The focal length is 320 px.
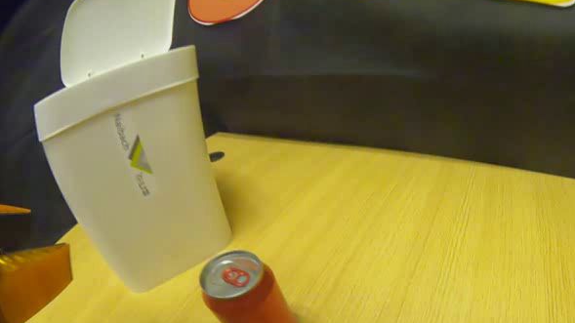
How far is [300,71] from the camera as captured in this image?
0.613 metres

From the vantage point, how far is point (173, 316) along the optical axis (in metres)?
0.327

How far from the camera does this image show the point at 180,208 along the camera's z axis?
37.3 cm

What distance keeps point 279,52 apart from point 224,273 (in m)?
0.525

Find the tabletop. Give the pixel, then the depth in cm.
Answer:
(479,239), 32.6 cm

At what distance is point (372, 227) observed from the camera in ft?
1.309

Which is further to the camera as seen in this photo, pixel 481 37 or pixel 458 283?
pixel 481 37

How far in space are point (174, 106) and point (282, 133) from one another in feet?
1.404

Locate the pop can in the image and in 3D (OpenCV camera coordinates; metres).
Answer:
[251, 307], at (-0.034, 0.110, 0.199)

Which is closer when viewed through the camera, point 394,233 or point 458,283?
point 458,283

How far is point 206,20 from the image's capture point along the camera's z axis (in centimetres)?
69.2

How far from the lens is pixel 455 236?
342mm

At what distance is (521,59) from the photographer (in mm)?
362

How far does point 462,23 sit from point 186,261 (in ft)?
1.824

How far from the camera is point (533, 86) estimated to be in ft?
1.215

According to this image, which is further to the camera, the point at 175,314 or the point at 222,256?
the point at 175,314

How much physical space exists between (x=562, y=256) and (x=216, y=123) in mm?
838

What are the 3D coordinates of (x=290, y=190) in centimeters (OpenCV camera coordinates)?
(0.5, 5.5, 53.6)

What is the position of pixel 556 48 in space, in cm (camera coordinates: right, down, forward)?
(36.8, -22.4, 31.6)
